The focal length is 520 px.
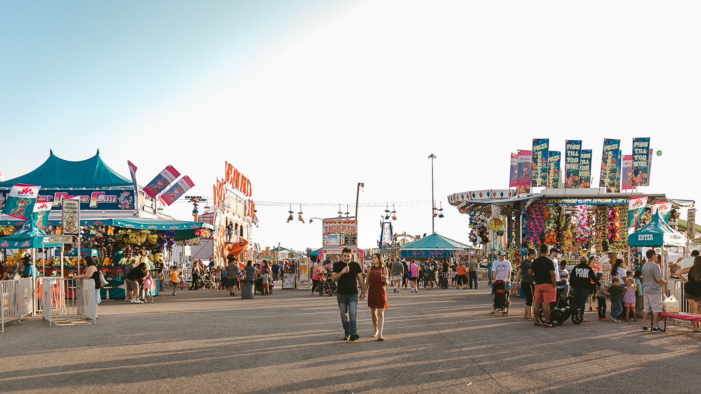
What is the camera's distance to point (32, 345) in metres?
8.94

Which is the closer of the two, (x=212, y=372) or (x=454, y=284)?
(x=212, y=372)

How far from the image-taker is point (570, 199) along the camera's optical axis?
19.7 m

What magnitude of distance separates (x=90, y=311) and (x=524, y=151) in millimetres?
15471

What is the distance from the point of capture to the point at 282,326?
11.1 metres

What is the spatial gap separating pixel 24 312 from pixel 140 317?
8.51 feet

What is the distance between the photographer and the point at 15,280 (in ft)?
39.5

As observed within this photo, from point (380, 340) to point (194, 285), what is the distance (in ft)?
68.0

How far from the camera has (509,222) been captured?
21.9 m

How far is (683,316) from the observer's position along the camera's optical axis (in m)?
10.2

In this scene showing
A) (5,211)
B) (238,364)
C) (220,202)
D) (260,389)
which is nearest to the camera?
(260,389)

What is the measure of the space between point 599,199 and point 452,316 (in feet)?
33.6

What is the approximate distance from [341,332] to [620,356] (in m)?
4.83

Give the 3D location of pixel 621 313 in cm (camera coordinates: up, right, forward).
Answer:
(-281, 652, 1259)

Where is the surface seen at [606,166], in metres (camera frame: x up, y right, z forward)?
(1.15, 9.69, 19.83)

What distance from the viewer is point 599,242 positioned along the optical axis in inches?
800

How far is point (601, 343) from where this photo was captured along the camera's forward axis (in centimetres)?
898

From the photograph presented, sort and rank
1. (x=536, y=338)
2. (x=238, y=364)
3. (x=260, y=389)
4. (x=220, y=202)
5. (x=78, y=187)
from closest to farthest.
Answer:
(x=260, y=389), (x=238, y=364), (x=536, y=338), (x=78, y=187), (x=220, y=202)

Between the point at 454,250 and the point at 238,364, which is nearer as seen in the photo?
the point at 238,364

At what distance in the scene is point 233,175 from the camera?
3919cm

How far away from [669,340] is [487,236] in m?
13.0

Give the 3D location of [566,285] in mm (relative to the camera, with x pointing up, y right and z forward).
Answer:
(-2147, 5232, 12680)

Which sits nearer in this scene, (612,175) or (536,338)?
(536,338)
